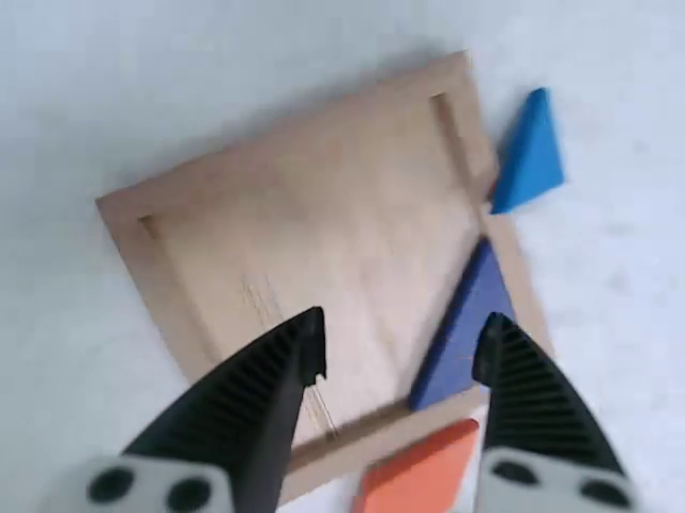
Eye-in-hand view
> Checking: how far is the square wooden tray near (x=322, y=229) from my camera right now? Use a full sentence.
The square wooden tray near (x=322, y=229) has a depth from the camera of 0.158 metres.
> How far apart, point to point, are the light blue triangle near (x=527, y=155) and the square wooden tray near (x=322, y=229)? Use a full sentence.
The 3D distance between the light blue triangle near (x=527, y=155) and the square wooden tray near (x=322, y=229) comes to 0.073 metres.
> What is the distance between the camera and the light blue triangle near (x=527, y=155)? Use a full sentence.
The depth of the light blue triangle near (x=527, y=155) is 0.162 metres.
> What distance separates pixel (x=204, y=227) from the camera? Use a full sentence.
From the lens, pixel (x=204, y=227) is about 0.152 metres away.
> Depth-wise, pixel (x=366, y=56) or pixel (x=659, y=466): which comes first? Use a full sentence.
Between pixel (x=366, y=56) and pixel (x=659, y=466), the lens is nearest to pixel (x=366, y=56).
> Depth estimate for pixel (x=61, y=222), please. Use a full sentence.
Seen from the camera, pixel (x=61, y=222) lies at a depth of 0.147 metres.
